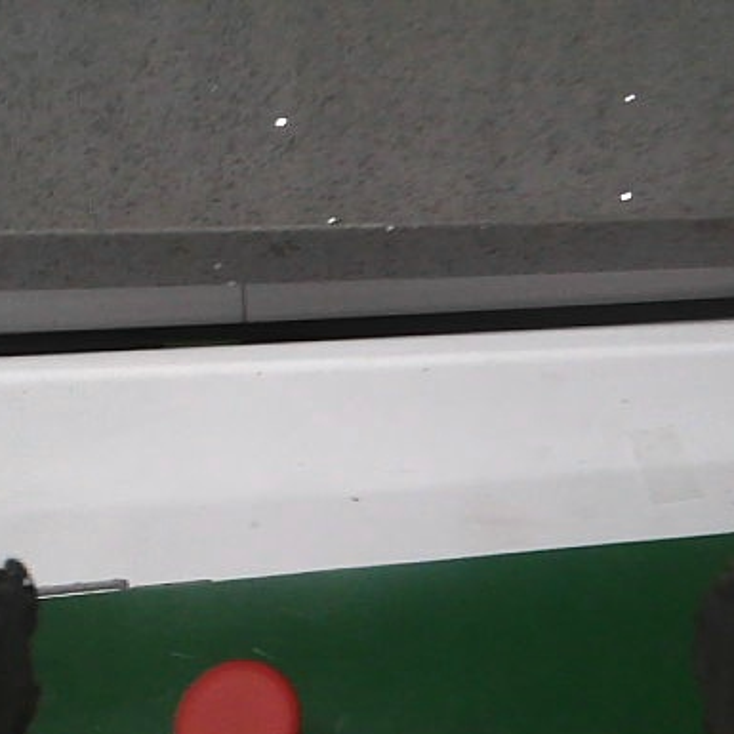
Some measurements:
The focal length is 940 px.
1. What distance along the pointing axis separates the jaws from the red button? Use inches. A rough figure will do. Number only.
6
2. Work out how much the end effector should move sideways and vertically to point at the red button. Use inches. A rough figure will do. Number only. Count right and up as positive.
[-2, -5]
